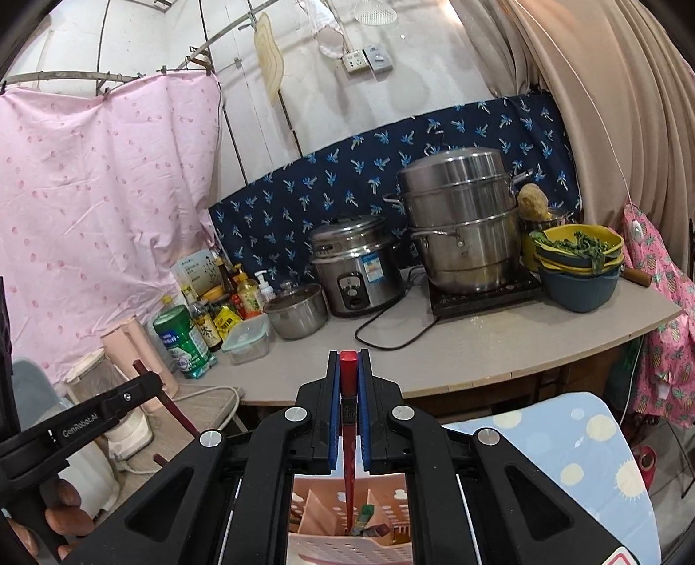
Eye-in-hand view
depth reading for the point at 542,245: 468 millimeters
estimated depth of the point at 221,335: 890 millimeters
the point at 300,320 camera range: 762 millimeters
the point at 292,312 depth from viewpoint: 750 millimeters
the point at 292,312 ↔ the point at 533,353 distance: 600 millimeters
